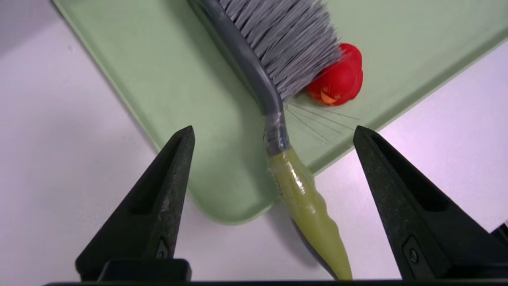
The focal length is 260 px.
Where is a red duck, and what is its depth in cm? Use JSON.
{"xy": [337, 79], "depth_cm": 19.0}
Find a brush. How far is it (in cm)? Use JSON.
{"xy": [278, 51], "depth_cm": 19.1}
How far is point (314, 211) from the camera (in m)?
0.190
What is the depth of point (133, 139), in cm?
21.4
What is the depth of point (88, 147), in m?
0.211
